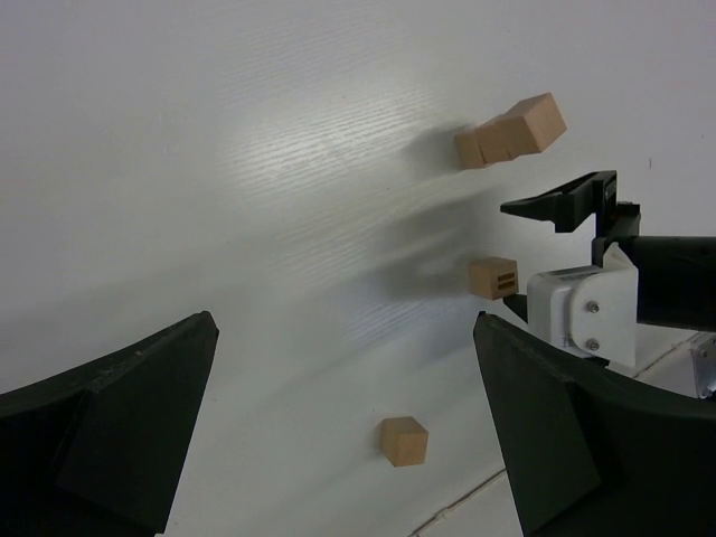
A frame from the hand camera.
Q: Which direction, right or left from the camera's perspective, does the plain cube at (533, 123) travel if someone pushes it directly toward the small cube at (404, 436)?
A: left
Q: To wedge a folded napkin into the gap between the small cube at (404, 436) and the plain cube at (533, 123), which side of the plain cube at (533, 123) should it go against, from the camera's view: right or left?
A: left
